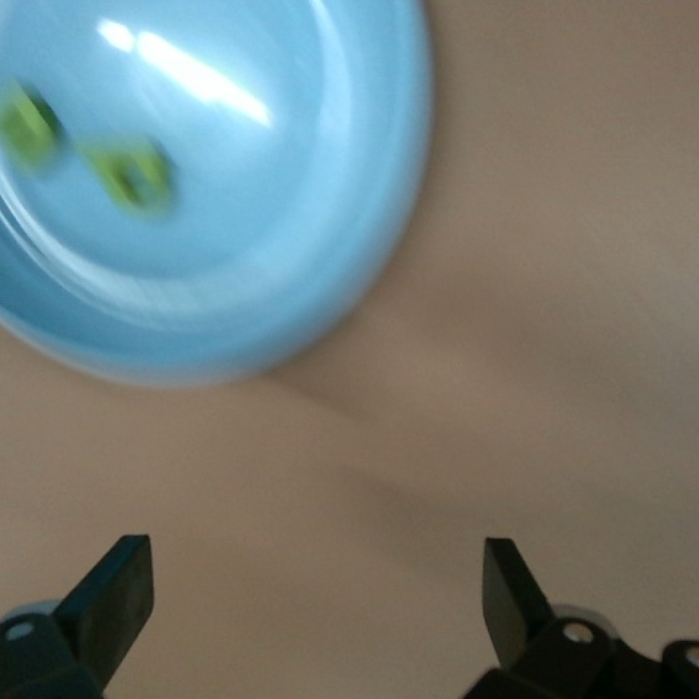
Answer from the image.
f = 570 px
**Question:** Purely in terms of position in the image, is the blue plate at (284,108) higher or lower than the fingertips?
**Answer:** Higher.

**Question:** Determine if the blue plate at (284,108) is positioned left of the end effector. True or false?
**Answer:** True.

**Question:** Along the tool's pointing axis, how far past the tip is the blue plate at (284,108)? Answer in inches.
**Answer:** 2.0

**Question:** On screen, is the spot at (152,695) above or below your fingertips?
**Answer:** Below.

